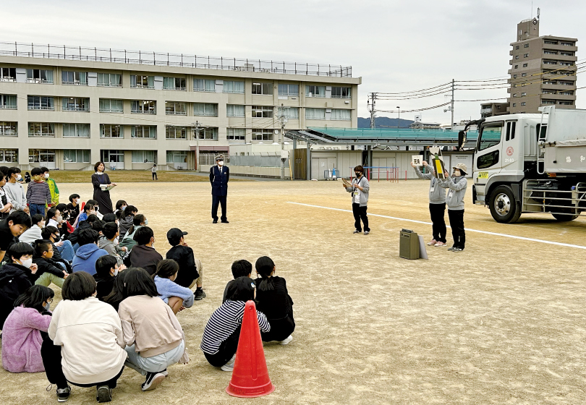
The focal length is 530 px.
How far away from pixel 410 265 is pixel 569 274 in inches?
104

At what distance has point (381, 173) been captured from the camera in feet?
174

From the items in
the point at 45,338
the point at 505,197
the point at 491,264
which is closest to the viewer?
the point at 45,338

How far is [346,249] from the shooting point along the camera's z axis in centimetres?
1153

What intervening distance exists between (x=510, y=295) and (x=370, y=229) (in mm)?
7290

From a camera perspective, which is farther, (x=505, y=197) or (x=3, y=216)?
(x=505, y=197)

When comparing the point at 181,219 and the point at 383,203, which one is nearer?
the point at 181,219

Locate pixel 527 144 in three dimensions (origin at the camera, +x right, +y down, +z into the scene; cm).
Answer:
(692, -172, 1569)

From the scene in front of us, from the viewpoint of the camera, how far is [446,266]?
31.8 ft

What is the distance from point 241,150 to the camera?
213ft

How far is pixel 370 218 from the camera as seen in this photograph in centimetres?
1781

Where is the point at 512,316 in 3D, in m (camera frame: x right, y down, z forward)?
(2.71, 1.41, 6.57)

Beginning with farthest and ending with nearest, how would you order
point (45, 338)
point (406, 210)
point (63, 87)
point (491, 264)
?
point (63, 87) > point (406, 210) > point (491, 264) > point (45, 338)

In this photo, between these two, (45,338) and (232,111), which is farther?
(232,111)

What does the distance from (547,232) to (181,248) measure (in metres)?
11.0

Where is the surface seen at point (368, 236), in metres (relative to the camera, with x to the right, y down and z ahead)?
(1.93, 0.86, 13.58)

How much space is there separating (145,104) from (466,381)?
237 ft

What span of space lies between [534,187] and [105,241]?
12.5 m

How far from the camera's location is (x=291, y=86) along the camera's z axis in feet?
254

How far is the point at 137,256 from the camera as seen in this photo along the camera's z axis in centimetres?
646

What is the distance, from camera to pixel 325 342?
18.5ft

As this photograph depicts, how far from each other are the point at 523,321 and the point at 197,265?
413cm

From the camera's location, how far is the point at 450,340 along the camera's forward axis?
18.6ft
